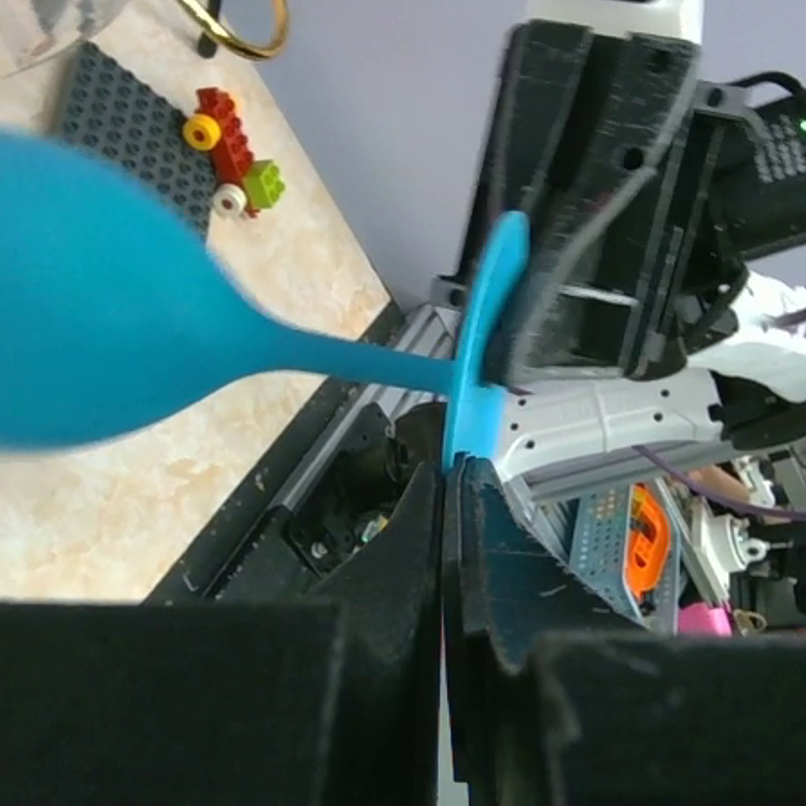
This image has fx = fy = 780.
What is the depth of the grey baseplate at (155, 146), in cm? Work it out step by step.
Real size: about 13.9 cm
Endpoints: (64, 83), (215, 187)
Size in pixels = sqrt((215 - 64)^2 + (187 - 83)^2) = 183 px
Distance from the camera = focal length * real size / size in pixels = 780 * 13.9 / 183 = 59.2 cm
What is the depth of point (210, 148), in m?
0.647
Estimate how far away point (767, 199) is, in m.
0.296
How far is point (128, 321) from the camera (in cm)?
16.3
